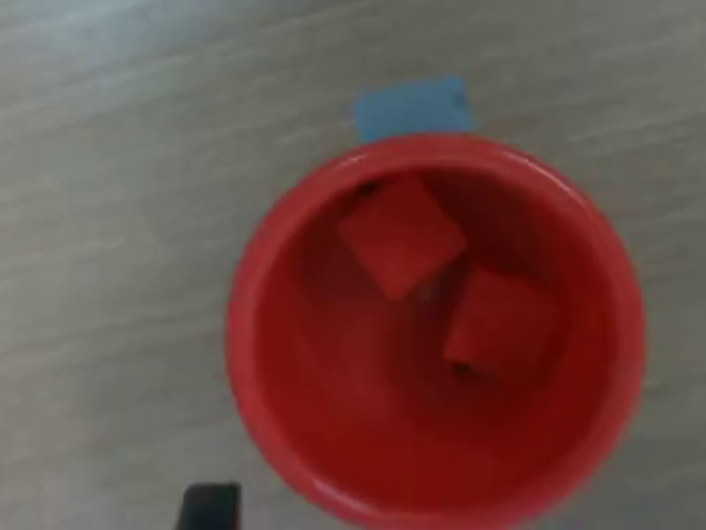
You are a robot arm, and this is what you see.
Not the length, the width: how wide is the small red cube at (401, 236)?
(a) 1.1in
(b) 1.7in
(a)
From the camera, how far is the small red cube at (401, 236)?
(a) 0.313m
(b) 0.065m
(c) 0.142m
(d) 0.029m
(a)
